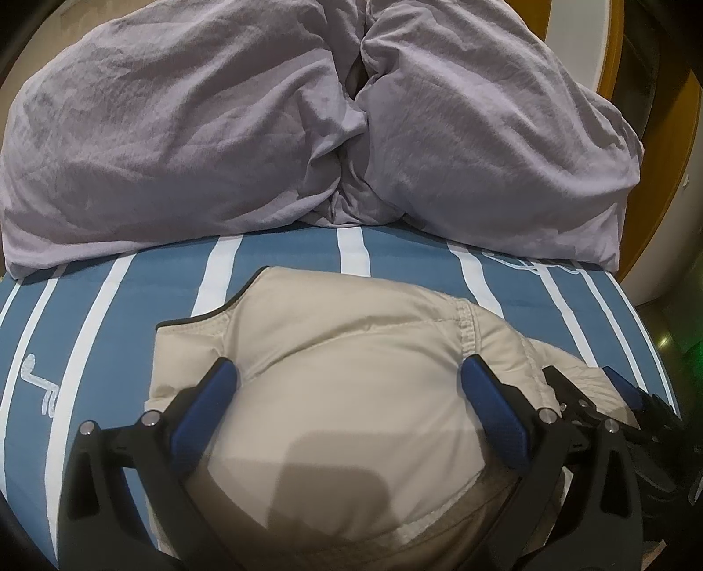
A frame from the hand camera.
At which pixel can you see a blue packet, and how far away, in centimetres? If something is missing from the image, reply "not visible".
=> not visible
Would you say the beige quilted puffer jacket at (x=351, y=417) sits under 4.1 cm away from the camera? If something is missing from the image, reply "not visible".
=> Nope
Tell me the distance from the viewpoint to pixel (x=417, y=292). (in centimetres) Tell me briefly.
=> Close to 12.1 cm.
